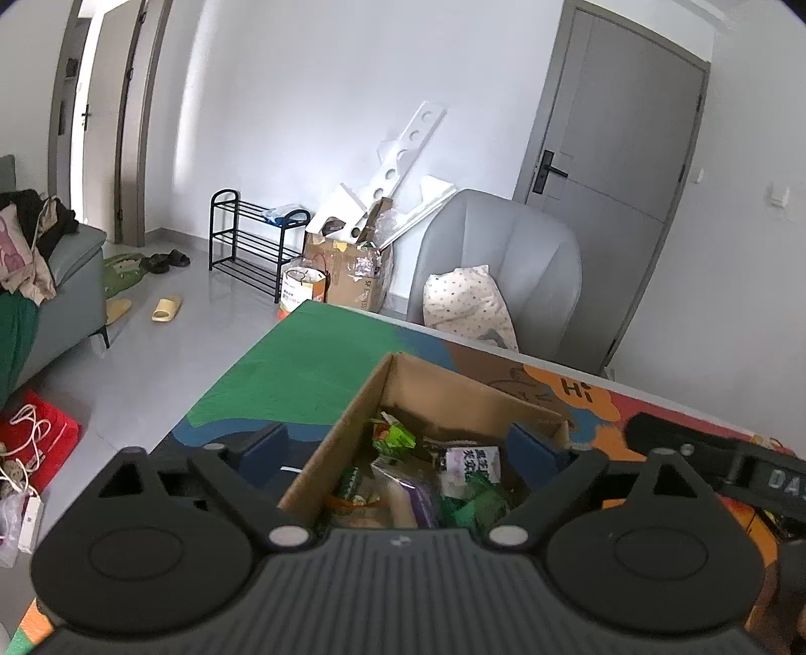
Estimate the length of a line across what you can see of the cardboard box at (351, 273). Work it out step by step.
Actual span ≈ 37.3 cm
Opposite edges: (319, 268), (390, 281)
Span in the image = √((390 − 319)² + (281 − 268)²) = 72 px
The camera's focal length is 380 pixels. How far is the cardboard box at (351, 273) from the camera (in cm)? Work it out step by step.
Distance = focal length × actual span ÷ span in the image = 380 × 37.3 ÷ 72 = 196.9 cm
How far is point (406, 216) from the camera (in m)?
1.826
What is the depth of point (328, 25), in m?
1.507
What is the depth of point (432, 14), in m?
1.385
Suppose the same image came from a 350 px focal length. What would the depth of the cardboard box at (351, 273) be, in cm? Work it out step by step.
Distance = focal length × actual span ÷ span in the image = 350 × 37.3 ÷ 72 = 181.3 cm
